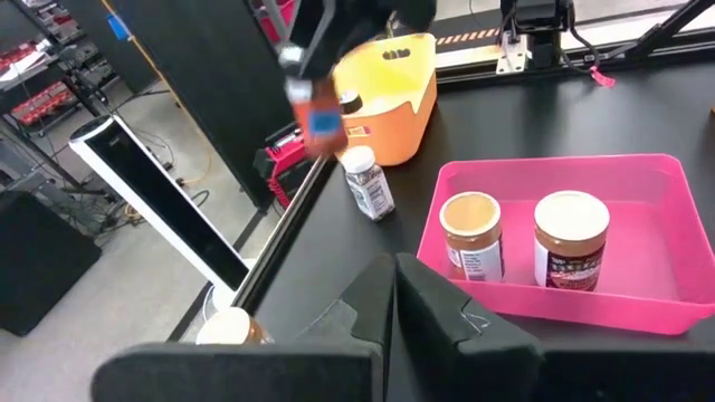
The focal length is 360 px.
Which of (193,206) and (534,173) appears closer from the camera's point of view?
(534,173)

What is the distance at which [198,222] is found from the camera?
144.7 cm

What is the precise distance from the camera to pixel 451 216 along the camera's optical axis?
0.360 meters

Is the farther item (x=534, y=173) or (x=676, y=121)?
(x=676, y=121)

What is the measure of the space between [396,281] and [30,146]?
3340mm

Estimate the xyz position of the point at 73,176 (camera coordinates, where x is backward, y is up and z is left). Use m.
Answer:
(-2.982, 0.228, 2.397)

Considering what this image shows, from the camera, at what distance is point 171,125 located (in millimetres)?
3585

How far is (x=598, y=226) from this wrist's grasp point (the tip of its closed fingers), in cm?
27.0

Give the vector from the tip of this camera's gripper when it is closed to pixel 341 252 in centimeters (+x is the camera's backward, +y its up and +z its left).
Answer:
(-42.1, -5.2, 3.8)

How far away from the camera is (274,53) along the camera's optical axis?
72.45 inches

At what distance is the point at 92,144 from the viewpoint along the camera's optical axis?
3.619ft

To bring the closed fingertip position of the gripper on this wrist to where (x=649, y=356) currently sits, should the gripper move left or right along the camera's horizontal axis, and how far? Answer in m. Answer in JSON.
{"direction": "right", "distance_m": 0.018}

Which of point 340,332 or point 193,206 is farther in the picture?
point 193,206

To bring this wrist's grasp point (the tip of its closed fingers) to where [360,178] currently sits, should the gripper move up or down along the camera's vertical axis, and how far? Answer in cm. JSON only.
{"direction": "up", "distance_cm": 5.5}

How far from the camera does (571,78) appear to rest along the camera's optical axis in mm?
641

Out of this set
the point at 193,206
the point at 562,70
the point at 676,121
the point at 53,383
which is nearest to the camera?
the point at 676,121

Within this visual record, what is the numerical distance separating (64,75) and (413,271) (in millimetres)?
3364

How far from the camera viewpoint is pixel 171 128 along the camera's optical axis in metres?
3.513

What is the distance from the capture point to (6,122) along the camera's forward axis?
232.8 centimetres

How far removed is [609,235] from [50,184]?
301.4 cm

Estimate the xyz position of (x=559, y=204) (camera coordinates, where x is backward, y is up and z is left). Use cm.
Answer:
(-32.9, -0.1, -18.2)

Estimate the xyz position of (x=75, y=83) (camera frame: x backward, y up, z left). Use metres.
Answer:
(-2.814, 0.953, 2.245)

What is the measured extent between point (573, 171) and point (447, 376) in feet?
1.470

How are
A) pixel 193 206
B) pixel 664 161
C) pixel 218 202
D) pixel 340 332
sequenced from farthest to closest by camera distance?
1. pixel 218 202
2. pixel 193 206
3. pixel 664 161
4. pixel 340 332

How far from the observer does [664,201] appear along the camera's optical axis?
1.302ft

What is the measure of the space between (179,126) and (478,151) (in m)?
3.567

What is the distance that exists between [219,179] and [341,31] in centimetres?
245.2
